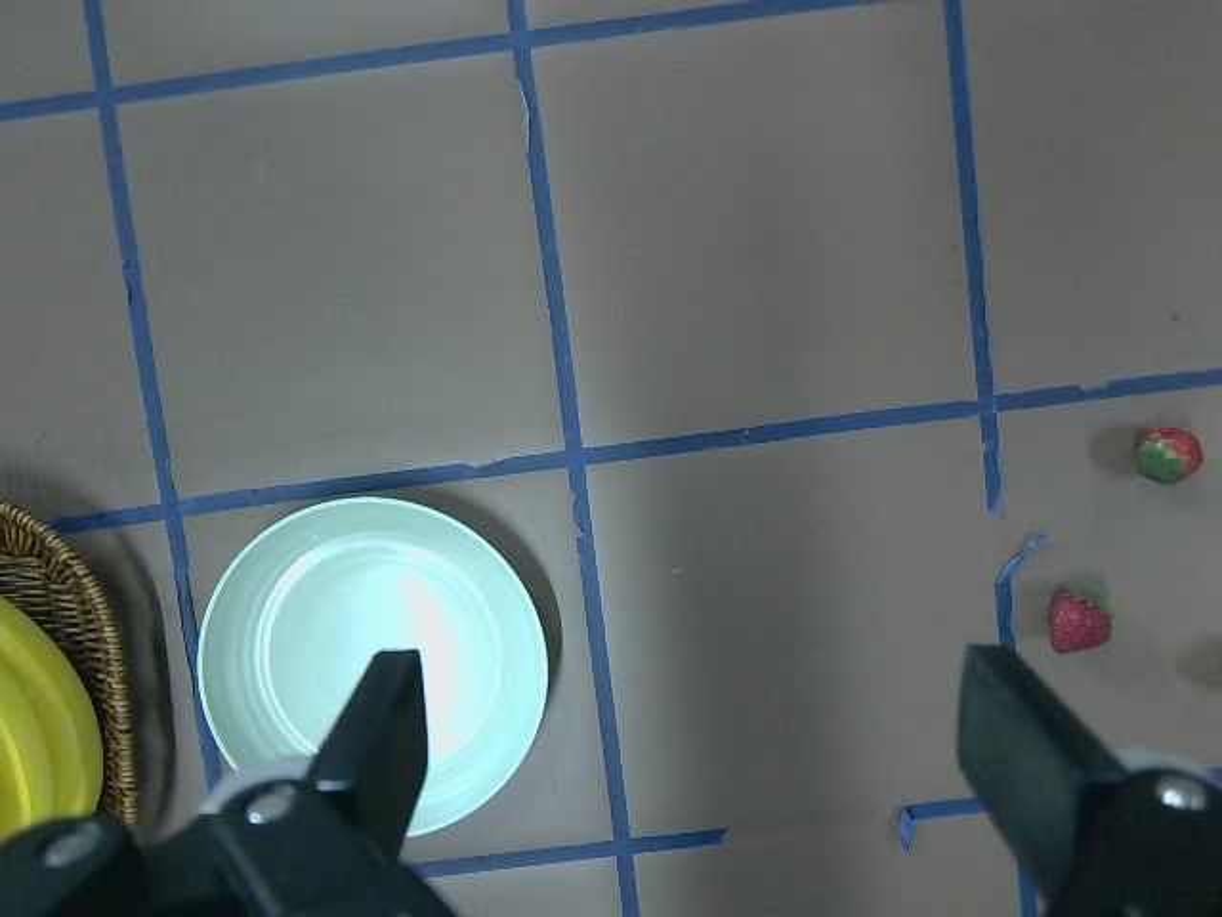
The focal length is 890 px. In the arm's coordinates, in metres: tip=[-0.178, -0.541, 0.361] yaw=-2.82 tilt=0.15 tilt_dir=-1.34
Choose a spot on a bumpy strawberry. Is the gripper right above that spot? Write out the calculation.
Bumpy strawberry: pixel (1079, 616)
Where the gripper would land: (653, 487)
Error right in the image: about 0.236 m
Error up in the image: about -0.073 m
Image right, in the arm's axes = (cos(yaw), sin(yaw)) = (cos(-2.82), sin(-2.82)) = (-0.949, -0.316)
Image up, in the arm's axes = (-sin(yaw), cos(yaw)) = (0.316, -0.949)
Move = error right * image right + error up * image up = 0.236 * (-0.949, -0.316) + (-0.073) * (0.316, -0.949) = (-0.247, -0.005) m
New position = tip + move = (-0.178, -0.541) + (-0.247, -0.005) = (-0.425, -0.546) m
Length of the move = sqrt((-0.247)^2 + (-0.005)^2) = 0.247 m
Lined up (within 0.02 m)? 0.247 >= 0.02, so no
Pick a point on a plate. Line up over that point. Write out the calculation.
Plate: pixel (354, 577)
Where the gripper would land: (653, 487)
Error right in the image: about -0.174 m
Error up in the image: about -0.050 m
Image right, in the arm's axes = (cos(yaw), sin(yaw)) = (cos(-2.82), sin(-2.82)) = (-0.949, -0.316)
Image up, in the arm's axes = (-sin(yaw), cos(yaw)) = (0.316, -0.949)
Move = error right * image right + error up * image up = -0.174 * (-0.949, -0.316) + (-0.050) * (0.316, -0.949) = (0.149, 0.102) m
New position = tip + move = (-0.178, -0.541) + (0.149, 0.102) = (-0.029, -0.439) m
Length of the move = sqrt(0.149^2 + 0.102^2) = 0.181 m
Already lined up (within 0.02 m)? 0.181 >= 0.02, so no
